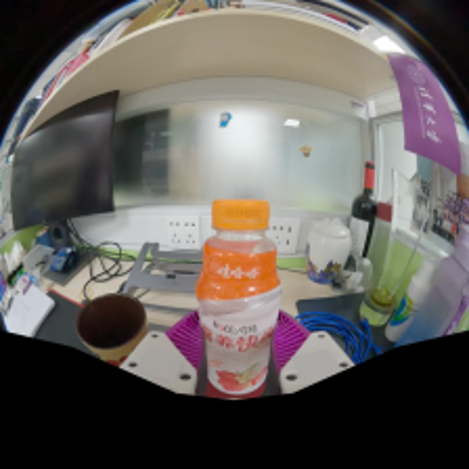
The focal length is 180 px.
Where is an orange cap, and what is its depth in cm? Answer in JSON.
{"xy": [241, 214], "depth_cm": 9.4}
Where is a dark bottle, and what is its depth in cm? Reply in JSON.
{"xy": [363, 220], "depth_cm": 34.0}
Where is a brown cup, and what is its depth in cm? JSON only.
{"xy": [109, 325], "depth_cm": 17.3}
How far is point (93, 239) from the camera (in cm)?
45.9
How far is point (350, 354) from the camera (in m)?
0.191
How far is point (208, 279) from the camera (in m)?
0.101
